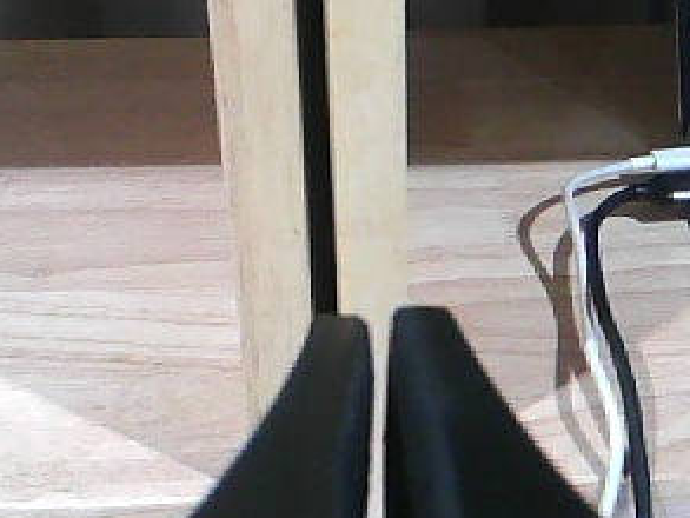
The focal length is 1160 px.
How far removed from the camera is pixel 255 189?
0.27m

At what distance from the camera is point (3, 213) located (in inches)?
17.47

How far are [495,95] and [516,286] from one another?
140 mm

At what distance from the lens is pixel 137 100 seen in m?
0.51

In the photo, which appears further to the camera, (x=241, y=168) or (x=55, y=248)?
(x=55, y=248)

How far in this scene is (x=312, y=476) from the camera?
8.7 centimetres

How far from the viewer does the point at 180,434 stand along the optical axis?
346mm

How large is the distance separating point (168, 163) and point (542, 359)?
0.589 feet

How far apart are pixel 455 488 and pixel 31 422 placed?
11.33 inches

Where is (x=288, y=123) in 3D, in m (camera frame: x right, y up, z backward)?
(-0.013, 0.030, -0.261)

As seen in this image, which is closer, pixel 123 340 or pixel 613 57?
pixel 123 340

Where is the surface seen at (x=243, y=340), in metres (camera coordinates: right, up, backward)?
(-0.025, -0.020, -0.296)

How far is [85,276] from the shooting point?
0.41m

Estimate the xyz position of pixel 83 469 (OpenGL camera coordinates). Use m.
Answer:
(-0.072, -0.058, -0.338)

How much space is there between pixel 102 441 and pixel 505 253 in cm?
15.4

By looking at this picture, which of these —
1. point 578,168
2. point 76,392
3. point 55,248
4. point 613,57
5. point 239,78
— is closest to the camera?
point 239,78

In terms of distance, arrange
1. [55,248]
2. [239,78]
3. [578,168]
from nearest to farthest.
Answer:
[239,78]
[55,248]
[578,168]

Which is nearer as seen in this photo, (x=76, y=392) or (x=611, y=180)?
(x=76, y=392)

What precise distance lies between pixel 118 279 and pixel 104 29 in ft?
1.00

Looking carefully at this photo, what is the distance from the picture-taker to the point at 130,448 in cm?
34.3

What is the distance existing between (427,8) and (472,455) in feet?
1.89

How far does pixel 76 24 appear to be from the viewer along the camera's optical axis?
66.9 cm

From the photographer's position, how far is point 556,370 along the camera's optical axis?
0.37 metres
